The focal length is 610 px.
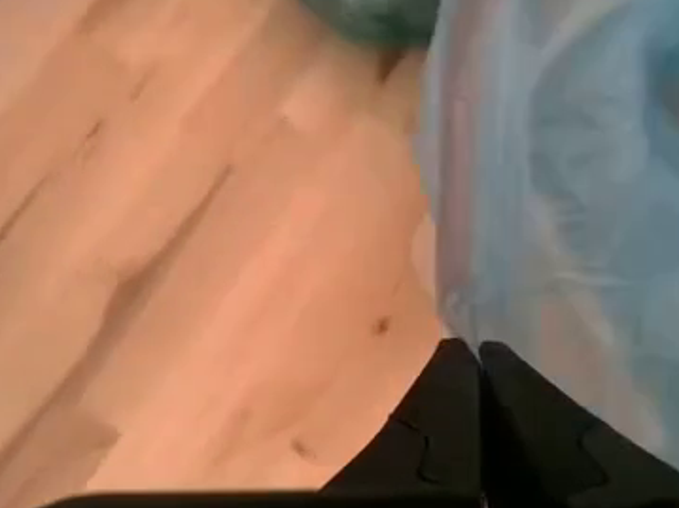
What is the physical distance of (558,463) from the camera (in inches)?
2.43

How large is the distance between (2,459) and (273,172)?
0.24 metres

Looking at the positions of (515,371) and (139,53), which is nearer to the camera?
(515,371)

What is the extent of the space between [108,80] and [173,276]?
13.0 cm

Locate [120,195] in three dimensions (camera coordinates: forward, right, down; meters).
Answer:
(0.403, -0.134, -0.036)

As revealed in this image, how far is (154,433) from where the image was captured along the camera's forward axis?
15.51 inches

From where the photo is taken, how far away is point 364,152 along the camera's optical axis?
0.41 meters

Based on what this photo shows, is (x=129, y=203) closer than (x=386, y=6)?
No

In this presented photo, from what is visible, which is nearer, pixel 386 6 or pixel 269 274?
pixel 386 6

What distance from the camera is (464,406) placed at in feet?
0.25

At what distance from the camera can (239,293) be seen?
0.40 metres

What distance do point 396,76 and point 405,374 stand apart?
0.20 metres

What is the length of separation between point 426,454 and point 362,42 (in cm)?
38.5

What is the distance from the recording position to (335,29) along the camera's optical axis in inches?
15.47

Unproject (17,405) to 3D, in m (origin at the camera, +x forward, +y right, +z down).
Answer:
(0.393, -0.191, 0.091)

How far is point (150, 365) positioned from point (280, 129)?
0.558 ft

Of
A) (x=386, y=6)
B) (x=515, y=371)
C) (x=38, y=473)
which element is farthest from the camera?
(x=38, y=473)

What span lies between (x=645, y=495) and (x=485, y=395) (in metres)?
0.03

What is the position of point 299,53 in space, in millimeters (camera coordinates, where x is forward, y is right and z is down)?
(413, -24, -131)

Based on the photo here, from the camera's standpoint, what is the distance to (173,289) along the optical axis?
1.314ft

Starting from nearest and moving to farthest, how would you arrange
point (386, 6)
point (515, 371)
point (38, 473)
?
point (515, 371)
point (386, 6)
point (38, 473)

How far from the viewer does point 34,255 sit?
400 mm

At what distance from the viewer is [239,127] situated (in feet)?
1.34
